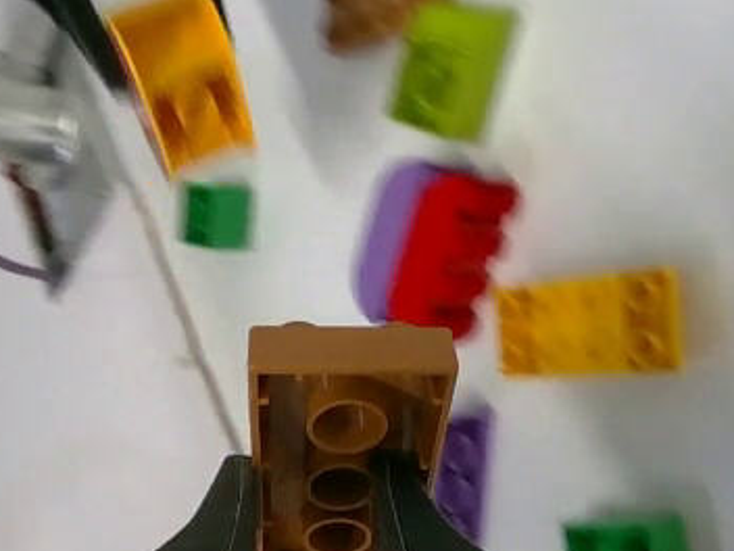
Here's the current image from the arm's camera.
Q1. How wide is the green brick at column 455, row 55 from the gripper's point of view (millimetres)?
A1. 36 millimetres

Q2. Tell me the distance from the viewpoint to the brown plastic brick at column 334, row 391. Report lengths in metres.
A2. 0.125 metres

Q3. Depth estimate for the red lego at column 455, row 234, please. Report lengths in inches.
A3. 11.1 inches

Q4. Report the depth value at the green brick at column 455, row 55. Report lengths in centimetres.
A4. 28.7 centimetres

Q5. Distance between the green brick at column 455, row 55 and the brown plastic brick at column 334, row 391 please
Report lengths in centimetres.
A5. 20.1 centimetres

